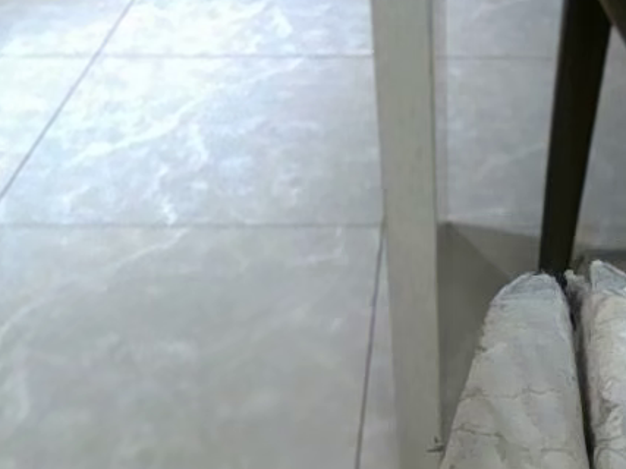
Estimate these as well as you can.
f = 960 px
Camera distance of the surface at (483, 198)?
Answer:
1.48 m.
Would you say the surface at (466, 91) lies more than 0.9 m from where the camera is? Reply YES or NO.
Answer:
YES.
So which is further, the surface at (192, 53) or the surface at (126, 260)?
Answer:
The surface at (192, 53).
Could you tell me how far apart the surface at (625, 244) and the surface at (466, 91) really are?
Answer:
0.53 m.
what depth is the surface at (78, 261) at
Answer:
1.42 m.
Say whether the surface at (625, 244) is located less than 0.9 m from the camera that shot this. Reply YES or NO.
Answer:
NO.
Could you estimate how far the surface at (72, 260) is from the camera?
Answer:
1.43 m.
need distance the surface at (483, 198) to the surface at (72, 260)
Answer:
0.61 m.
